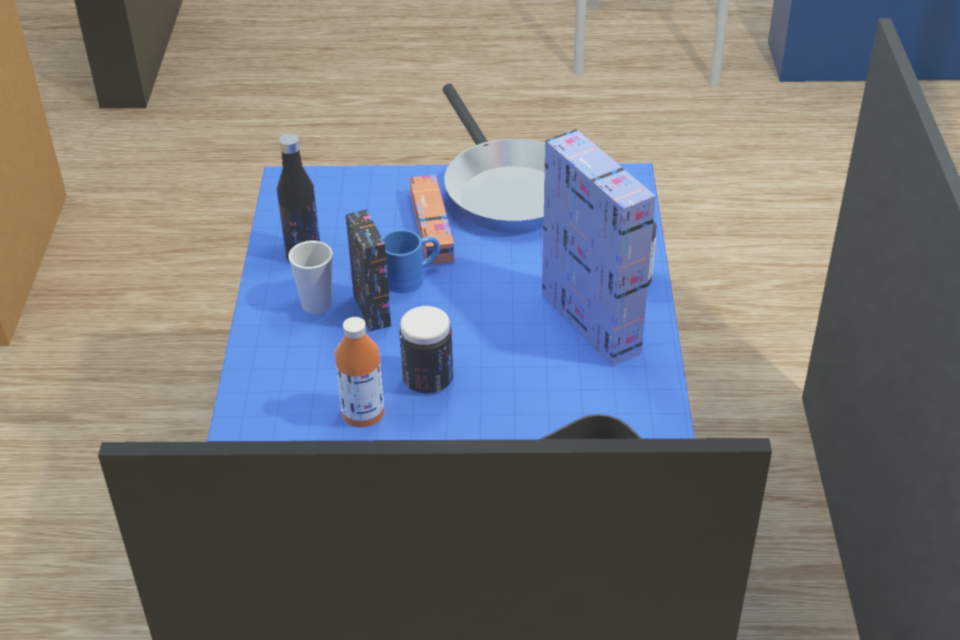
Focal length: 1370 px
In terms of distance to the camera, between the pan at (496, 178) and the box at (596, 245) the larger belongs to the pan.
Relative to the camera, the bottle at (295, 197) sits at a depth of 7 ft.
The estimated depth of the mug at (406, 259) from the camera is 7 ft.
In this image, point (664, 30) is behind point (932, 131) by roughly 7 ft.
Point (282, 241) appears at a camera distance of 8 ft.
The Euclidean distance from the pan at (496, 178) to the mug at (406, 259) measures 1 ft.
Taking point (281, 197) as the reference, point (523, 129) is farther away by 5 ft.
